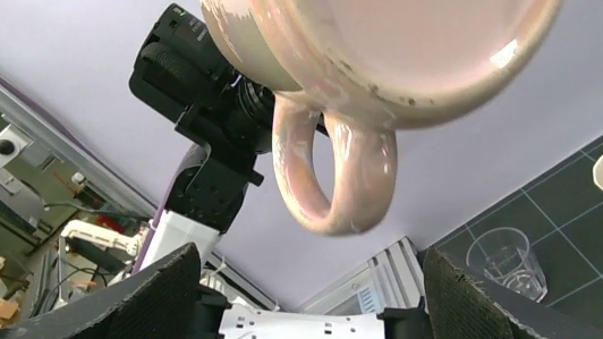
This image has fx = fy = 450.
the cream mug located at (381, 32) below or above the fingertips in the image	above
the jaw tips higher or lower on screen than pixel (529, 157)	lower
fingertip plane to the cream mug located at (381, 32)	1.4 centimeters
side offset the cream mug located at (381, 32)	1.7 centimeters right
